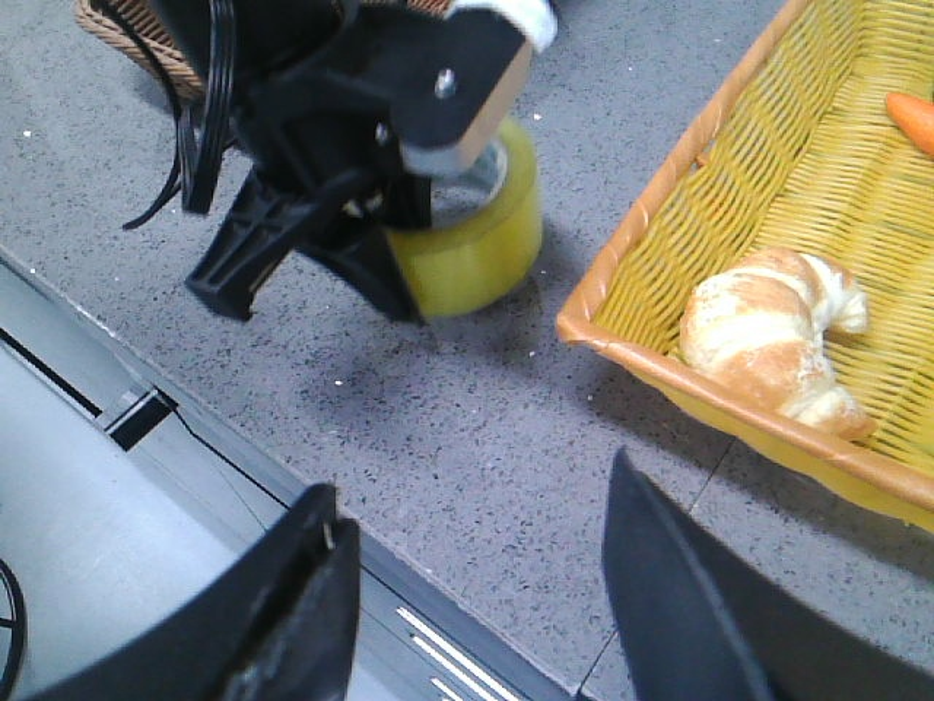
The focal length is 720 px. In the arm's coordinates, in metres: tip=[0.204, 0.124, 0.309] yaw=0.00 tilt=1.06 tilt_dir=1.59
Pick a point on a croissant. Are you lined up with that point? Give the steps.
Croissant: at (756, 320)
Where the gripper would land, going straight down: below the image
Error right in the image ~ 0.111 m
Error up in the image ~ 0.146 m
Image right, in the arm's axes = (cos(yaw), sin(yaw)) = (cos(0.00), sin(0.00)) = (1.000, 0.000)
Image up, in the arm's axes = (-sin(yaw), cos(yaw)) = (0.000, 1.000)
Move = error right * image right + error up * image up = 0.111 * (1.000, 0.000) + 0.146 * (0.000, 1.000) = (0.111, 0.146) m
Target = tip + move = (0.204, 0.124) + (0.111, 0.146) = (0.315, 0.270) m
Distance to move = sqrt(0.111**2 + 0.146**2) = 0.183 m
Lined up (within 0.02 m)? 0.183 >= 0.02, so no
